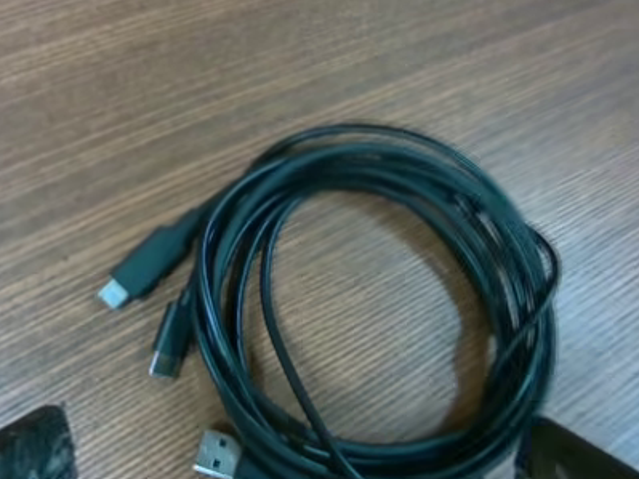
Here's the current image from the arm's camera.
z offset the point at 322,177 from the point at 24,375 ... 36mm
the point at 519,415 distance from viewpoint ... 168mm
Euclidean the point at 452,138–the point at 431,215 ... 41mm
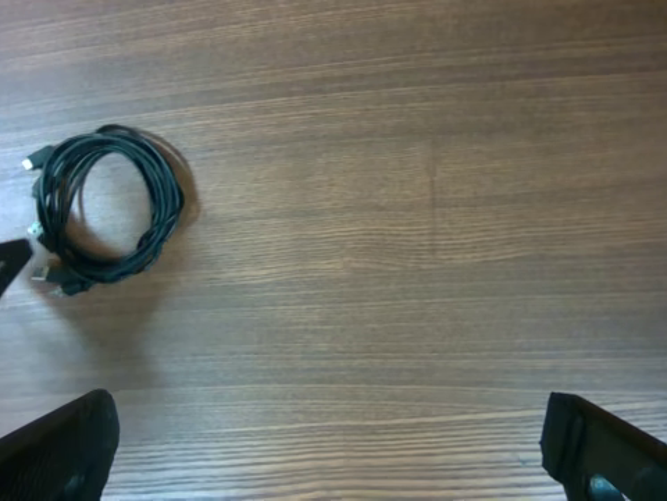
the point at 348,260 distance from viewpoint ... 366mm
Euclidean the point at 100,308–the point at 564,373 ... 383mm
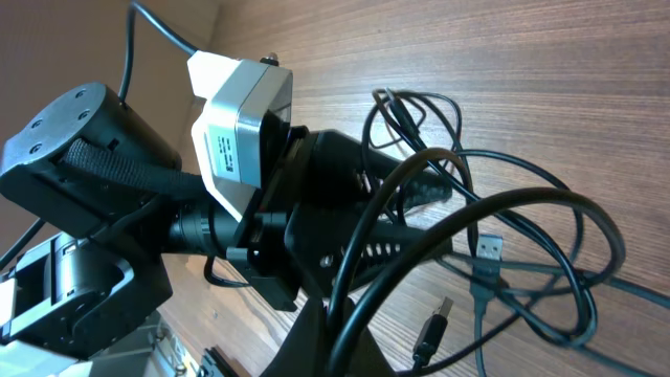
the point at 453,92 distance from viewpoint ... 398mm
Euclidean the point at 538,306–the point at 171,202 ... 316mm
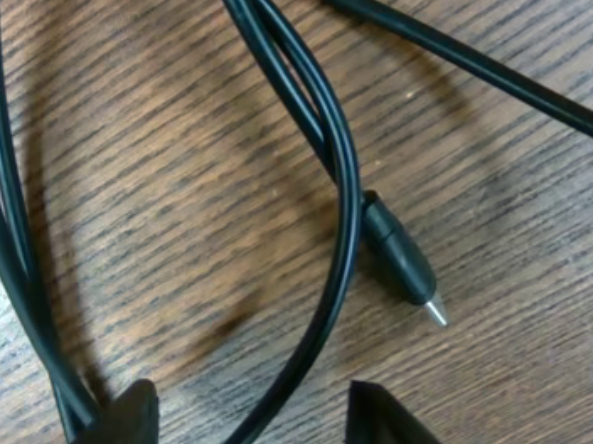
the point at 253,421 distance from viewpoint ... 106mm
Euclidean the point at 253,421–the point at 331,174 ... 50mm
